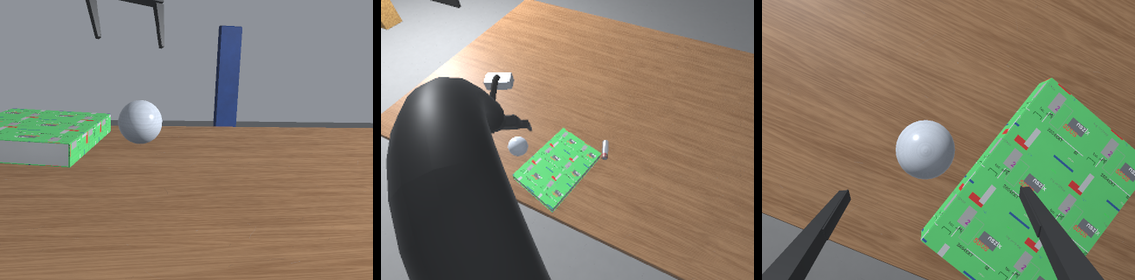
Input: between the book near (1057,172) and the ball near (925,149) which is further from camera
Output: The book, it's more distant.
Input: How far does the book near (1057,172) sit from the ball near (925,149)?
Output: Somewhere around 0.165m.
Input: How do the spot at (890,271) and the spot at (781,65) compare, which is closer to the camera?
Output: The spot at (781,65).
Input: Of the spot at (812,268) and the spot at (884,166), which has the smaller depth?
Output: Pretty sure it's the spot at (884,166).
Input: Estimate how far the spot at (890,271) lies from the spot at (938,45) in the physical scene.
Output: Estimated: 1.024m.
